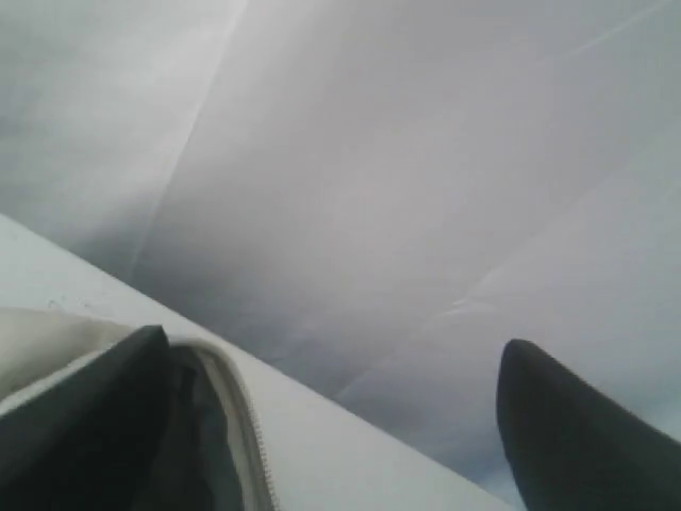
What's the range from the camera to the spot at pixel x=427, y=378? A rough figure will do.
It's 48 centimeters away.
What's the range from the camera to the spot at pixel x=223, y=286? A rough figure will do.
It's 47 centimeters away.
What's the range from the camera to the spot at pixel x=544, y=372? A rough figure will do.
It's 10 centimeters away.
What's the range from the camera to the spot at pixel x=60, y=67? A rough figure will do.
It's 39 centimeters away.
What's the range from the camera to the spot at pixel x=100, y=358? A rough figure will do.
It's 10 centimeters away.
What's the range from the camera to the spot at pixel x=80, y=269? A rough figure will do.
It's 35 centimeters away.
